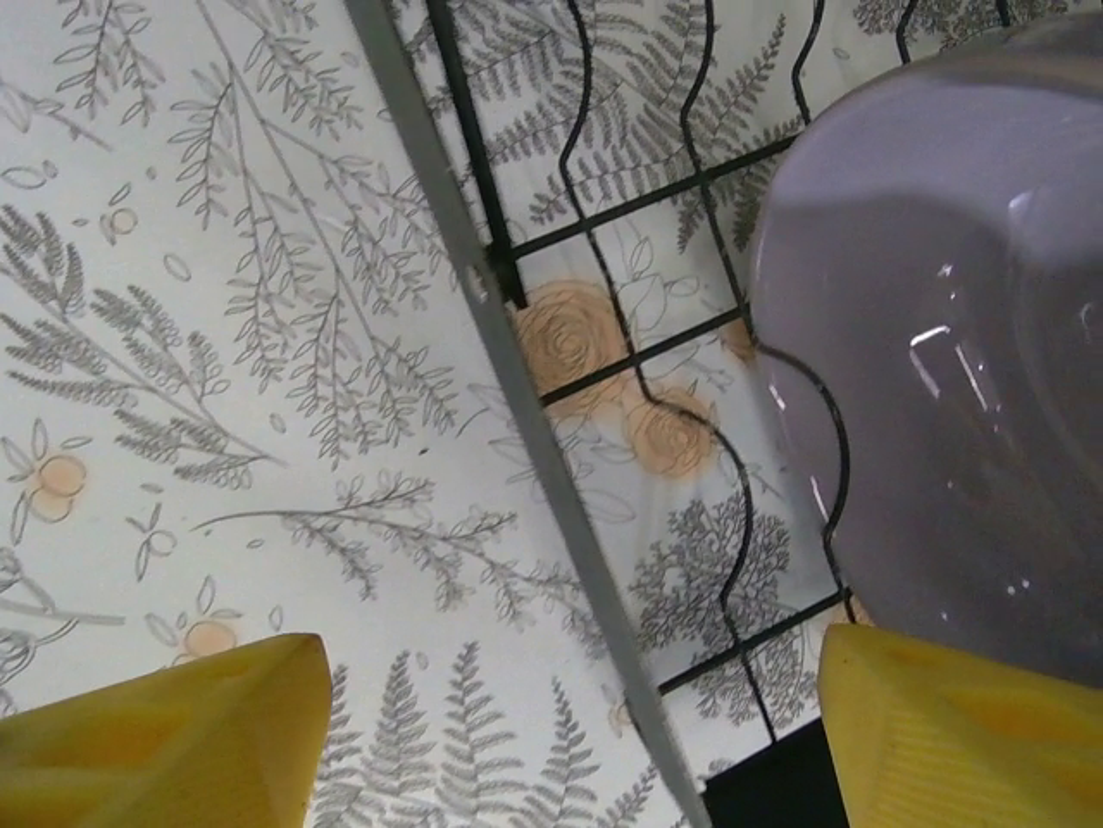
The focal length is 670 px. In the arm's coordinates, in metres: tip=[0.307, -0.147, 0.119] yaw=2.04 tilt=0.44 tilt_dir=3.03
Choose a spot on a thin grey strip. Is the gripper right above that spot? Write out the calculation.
Thin grey strip: pixel (485, 301)
Going straight down, the gripper lands at: (475, 504)
Error right in the image ≈ 0.004 m
Error up in the image ≈ 0.059 m
Image right, in the arm's axes = (cos(yaw), sin(yaw)) = (cos(2.04), sin(2.04)) = (-0.452, 0.892)
Image up, in the arm's axes = (-sin(yaw), cos(yaw)) = (-0.892, -0.452)
Move = error right × image right + error up × image up = 0.004 × (-0.452, 0.892) + 0.059 × (-0.892, -0.452) = (-0.054, -0.023) m
Goal = tip + move = (0.307, -0.147) + (-0.054, -0.023) = (0.253, -0.170) m
Length of the move = √((-0.054)² + (-0.023)²) = 0.059 m
Lined up (within 0.02 m)? 0.059 ≥ 0.02, so no
